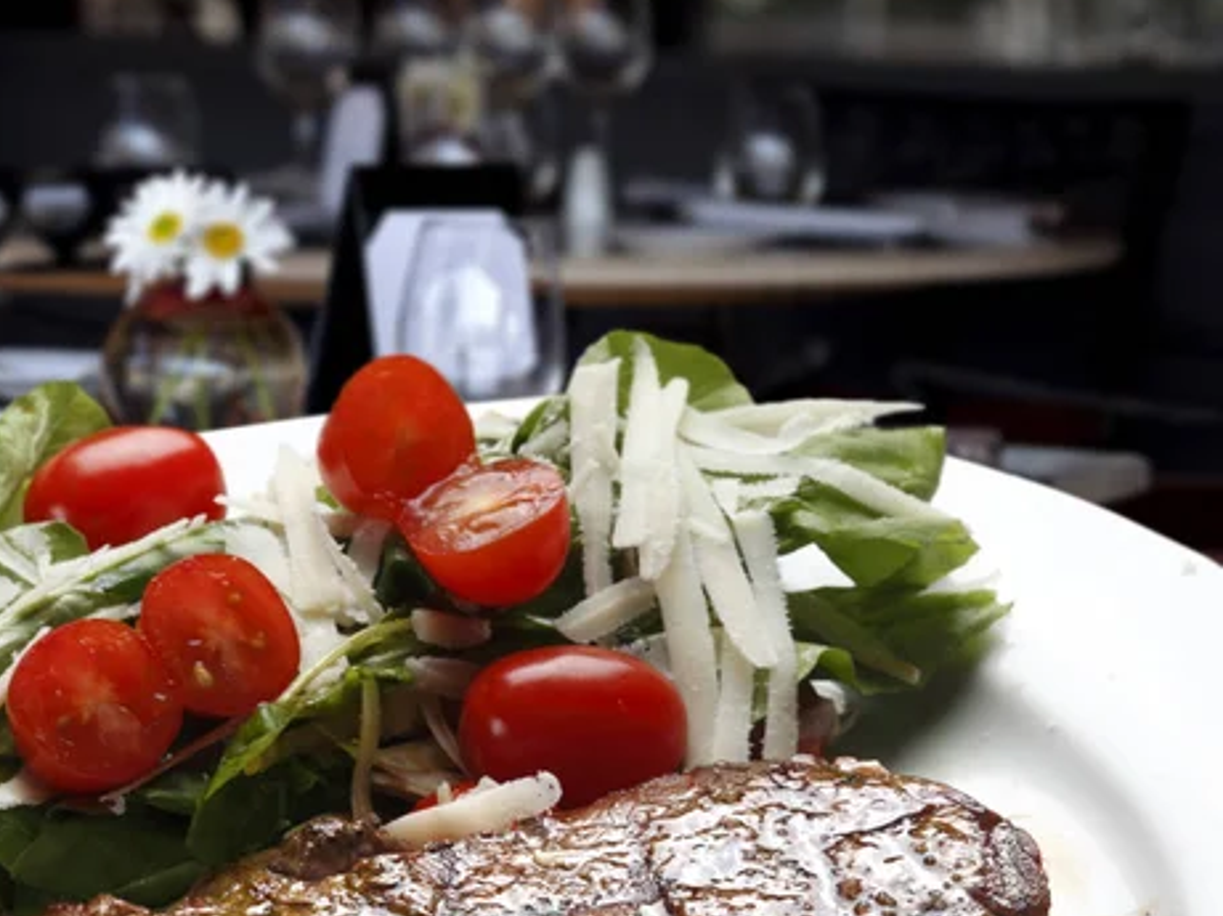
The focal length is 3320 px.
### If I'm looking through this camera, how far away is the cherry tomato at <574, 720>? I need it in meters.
Approx. 0.518m

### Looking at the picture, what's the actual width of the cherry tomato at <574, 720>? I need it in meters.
Approx. 0.025m

